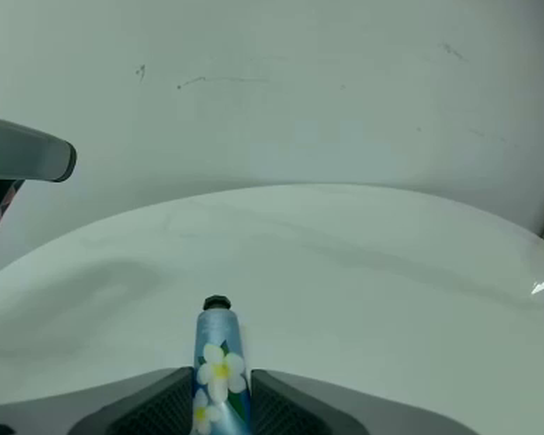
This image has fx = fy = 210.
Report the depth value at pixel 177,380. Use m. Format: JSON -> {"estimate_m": 0.073}
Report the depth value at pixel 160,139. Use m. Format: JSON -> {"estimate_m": 0.330}
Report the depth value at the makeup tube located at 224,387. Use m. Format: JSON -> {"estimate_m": 0.083}
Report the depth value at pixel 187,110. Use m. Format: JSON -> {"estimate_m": 0.323}
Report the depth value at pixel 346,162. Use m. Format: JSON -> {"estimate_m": 0.415}
